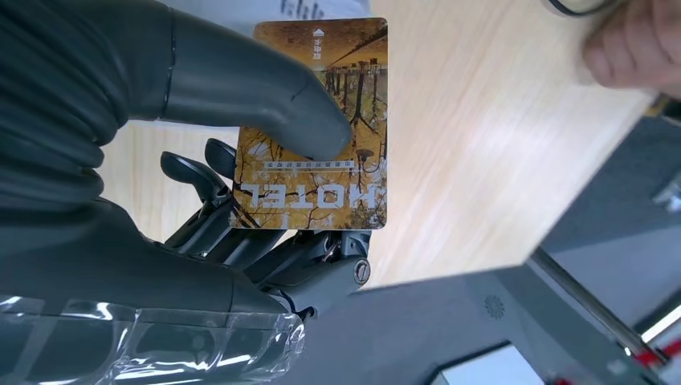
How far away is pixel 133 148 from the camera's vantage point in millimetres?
203

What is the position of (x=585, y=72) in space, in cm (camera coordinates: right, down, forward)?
(22.8, -11.6, 31.7)

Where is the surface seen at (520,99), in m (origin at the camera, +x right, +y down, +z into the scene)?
(0.162, -0.088, 0.308)

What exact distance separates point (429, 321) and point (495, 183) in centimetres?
232.4

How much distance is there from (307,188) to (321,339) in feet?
6.957

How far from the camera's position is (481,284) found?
1.380 metres

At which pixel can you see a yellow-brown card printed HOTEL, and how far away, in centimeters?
(349, 188), 11.9 centimeters

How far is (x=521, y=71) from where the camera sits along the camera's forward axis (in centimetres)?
28.8

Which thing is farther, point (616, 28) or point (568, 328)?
point (568, 328)

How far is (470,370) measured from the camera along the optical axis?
308.0cm

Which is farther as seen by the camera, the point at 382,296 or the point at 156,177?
the point at 382,296

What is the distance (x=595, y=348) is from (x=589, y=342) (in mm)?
21

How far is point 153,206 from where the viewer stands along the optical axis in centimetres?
23.1

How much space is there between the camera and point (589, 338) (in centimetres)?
110.7

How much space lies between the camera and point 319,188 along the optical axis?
0.392ft

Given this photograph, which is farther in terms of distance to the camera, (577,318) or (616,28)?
(577,318)

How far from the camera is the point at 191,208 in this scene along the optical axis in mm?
243

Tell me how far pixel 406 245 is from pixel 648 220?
3595 millimetres
